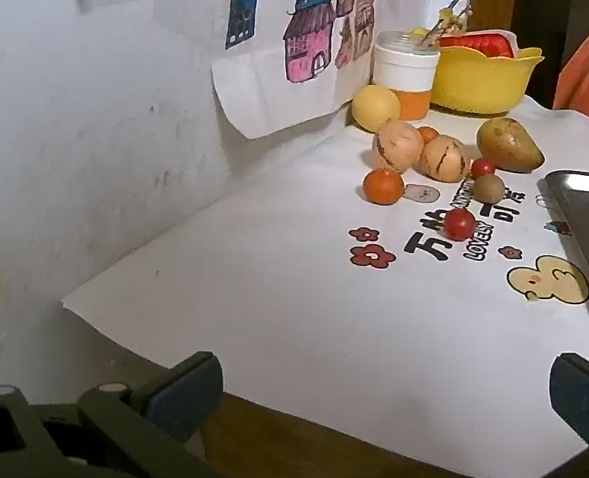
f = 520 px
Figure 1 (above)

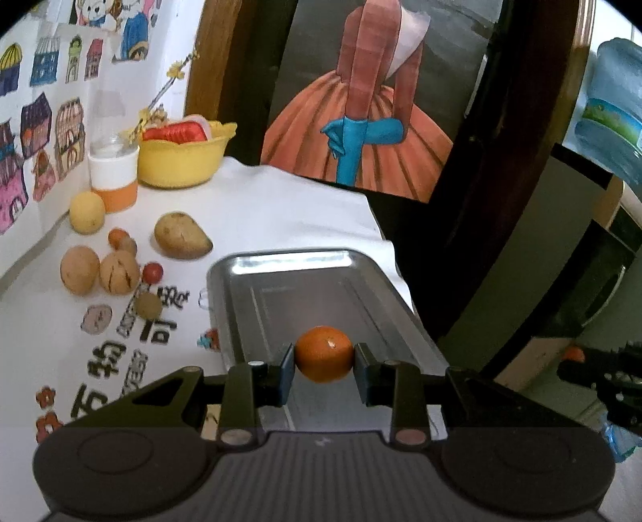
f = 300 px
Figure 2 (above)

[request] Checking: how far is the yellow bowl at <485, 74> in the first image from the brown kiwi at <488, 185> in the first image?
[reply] 28 centimetres.
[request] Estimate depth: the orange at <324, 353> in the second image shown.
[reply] 14 centimetres.
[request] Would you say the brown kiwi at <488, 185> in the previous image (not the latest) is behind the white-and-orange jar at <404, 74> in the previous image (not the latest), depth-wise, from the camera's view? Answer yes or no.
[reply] No.
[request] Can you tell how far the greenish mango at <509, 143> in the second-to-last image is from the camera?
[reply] 48 centimetres.
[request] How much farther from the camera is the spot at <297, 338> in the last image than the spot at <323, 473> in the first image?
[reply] 7 centimetres.
